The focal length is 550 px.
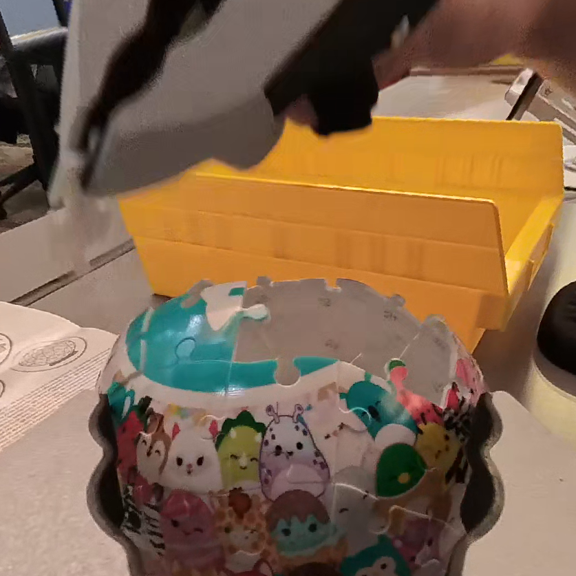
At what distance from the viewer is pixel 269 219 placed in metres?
0.376

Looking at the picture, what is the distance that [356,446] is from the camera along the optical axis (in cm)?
11.6

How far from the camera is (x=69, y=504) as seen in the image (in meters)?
0.084

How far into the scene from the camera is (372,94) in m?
0.179

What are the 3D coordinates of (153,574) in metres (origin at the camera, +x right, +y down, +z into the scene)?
(-0.033, 0.071, 0.123)

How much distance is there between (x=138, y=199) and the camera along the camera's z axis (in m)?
0.426

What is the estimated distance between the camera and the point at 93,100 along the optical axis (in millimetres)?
160

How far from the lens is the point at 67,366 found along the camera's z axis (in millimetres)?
368

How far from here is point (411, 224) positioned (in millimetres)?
327

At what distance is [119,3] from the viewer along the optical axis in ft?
0.533
